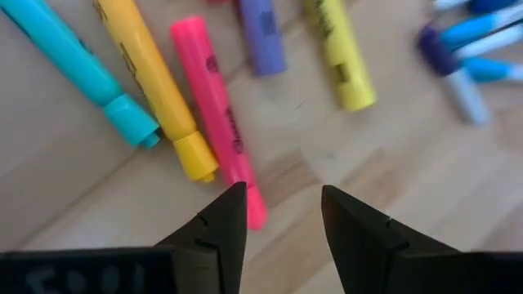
**Question:** The pink marker at (214, 106) sideways from the fingers: how far? (in cm)
**Answer:** 3.6 centimeters left

**Question:** Teleop check — nudging the hand 10 centimeters forward, would it still be short of the pink marker at (214, 106)? Yes or no?
**Answer:** no

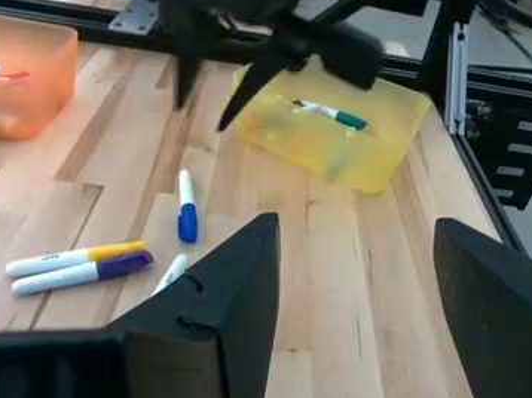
**Question:** The blue-capped marker at (186, 204) sideways from the fingers: how far? (in cm)
**Answer:** 12.1 centimeters left

**Question:** Teleop check — nudging the hand 70 centimeters forward, would it still be short of the blue-capped marker at (186, 204)? Yes or no?
**Answer:** no

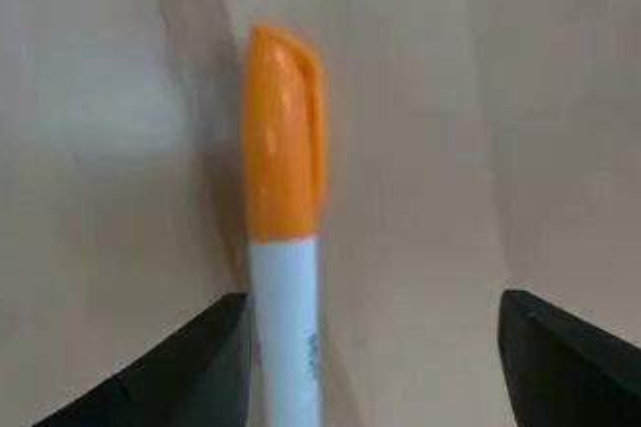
**Question:** The orange-capped white marker at (285, 262) sideways from the fingers: how far? (in cm)
**Answer:** 1.8 centimeters left

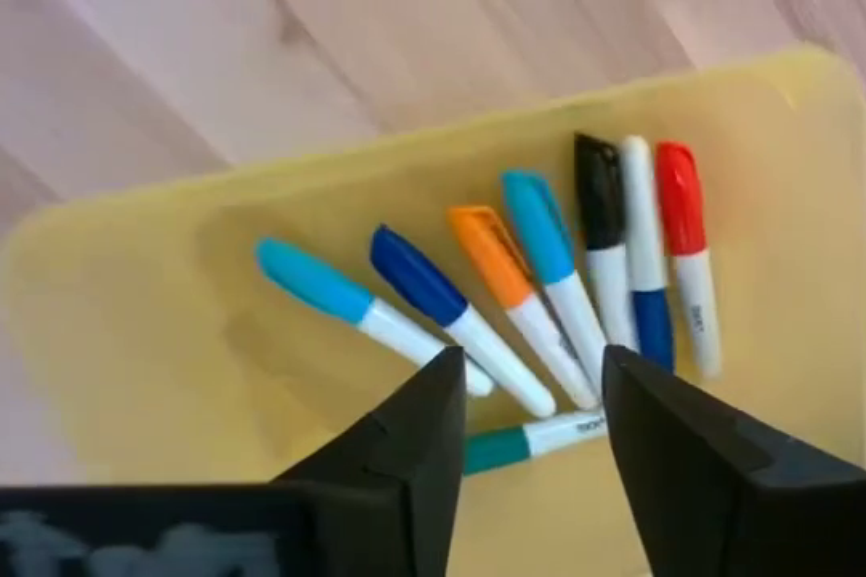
**Question:** The yellow bin at (129, 369) sideways from the fingers: how far? (in cm)
**Answer:** 13.5 centimeters left

